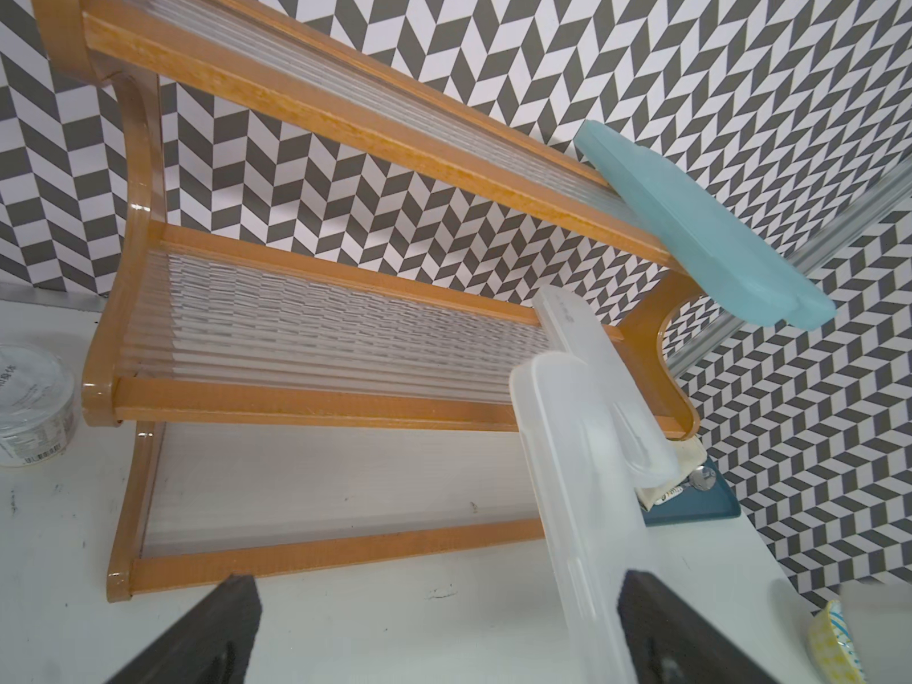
<question>If you want to line up with the light blue case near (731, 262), is it a left or a right move? Use a full sentence.</question>
<answer>The side of the gripper that the light blue case is on is the right.</answer>
<question>How far is the light blue case from me, looking through this camera (mm)? Use a full sentence.</question>
<answer>The estimated depth of the light blue case from the camera is 228 millimetres.</answer>
<question>Determine the vertical component, in the gripper camera image, of the light blue case's offset from the gripper's pointing line. (Unit: mm) Use a full sentence.</question>
<answer>Seen from the wrist camera, the light blue case sits off the gripper axis vertically, at 35 millimetres up.</answer>
